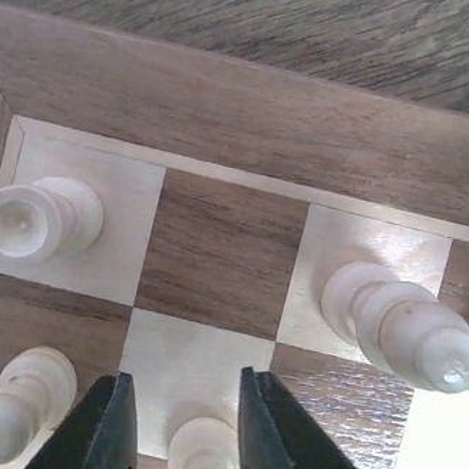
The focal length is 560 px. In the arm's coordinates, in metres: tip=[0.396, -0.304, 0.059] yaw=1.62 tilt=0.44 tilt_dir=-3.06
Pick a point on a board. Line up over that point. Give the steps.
Board: pixel (244, 178)
Spot straight below the gripper: (190, 368)
Offset right in the image ≈ 0.011 m
Offset up in the image ≈ 0.040 m
Image right, in the arm's axes = (cos(yaw), sin(yaw)) = (cos(1.62), sin(1.62)) = (-0.049, 0.999)
Image up, in the arm's axes = (-sin(yaw), cos(yaw)) = (-0.999, -0.049)
Move = offset right × image right + offset up × image up = 0.011 × (-0.049, 0.999) + 0.040 × (-0.999, -0.049) = (-0.040, 0.009) m
Goal = tip + move = (0.396, -0.304) + (-0.040, 0.009) = (0.356, -0.295) m
Length of the move = √((-0.040)² + 0.009²) = 0.041 m
Lined up to begin with (within 0.02 m)? 0.041 ≥ 0.02, so no
